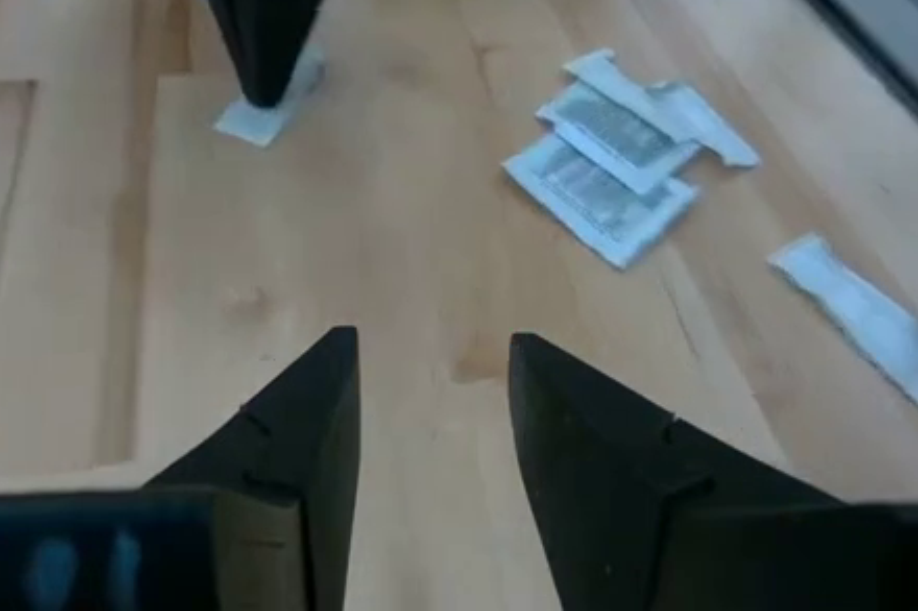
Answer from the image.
The narrow white packet at pixel (887, 336) lies roughly 18.6 cm from the fingertips.
